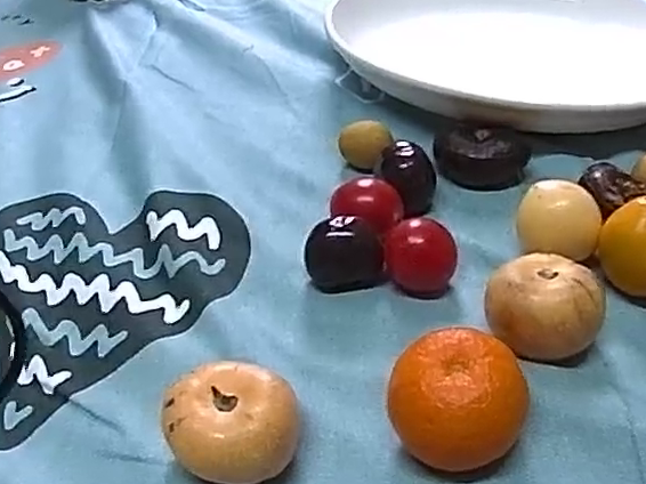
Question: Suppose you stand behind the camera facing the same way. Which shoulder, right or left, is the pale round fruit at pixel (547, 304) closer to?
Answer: right

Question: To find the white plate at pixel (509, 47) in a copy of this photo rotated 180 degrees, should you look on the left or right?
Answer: left

